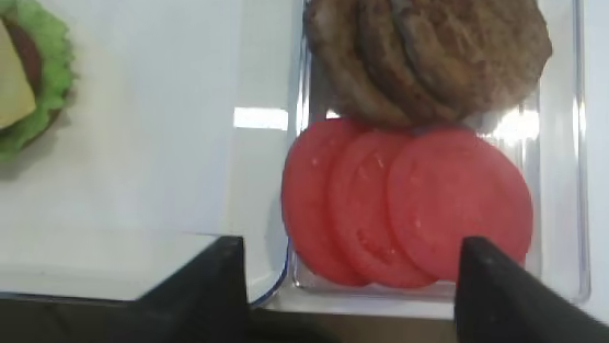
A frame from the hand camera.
**Question:** Could you tell me how far to the left or right the yellow cheese located at <18, 103> is from the fingers?
**Answer:** Left: 6.4 inches

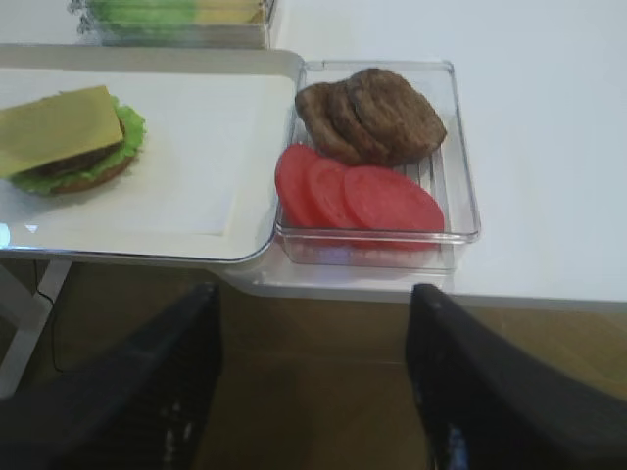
**Question:** Could you tell me how far to the left or right the yellow cheese located at <62, 126> is from the fingers?
**Answer:** Left: 7.8 inches

